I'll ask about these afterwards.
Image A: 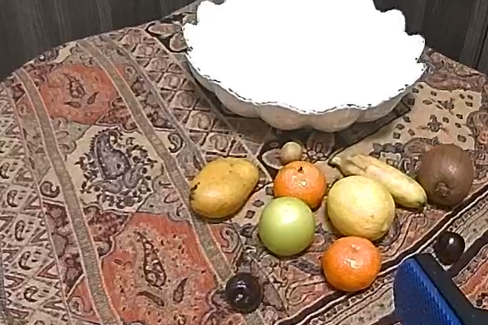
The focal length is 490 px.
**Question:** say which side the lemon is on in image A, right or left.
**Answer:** Right

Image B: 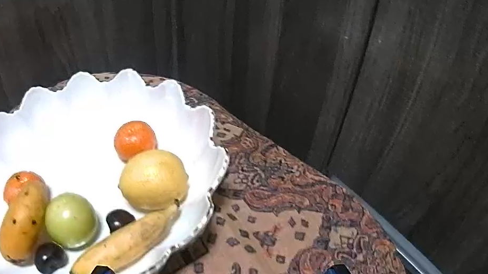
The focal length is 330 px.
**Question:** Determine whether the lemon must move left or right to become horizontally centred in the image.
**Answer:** Right

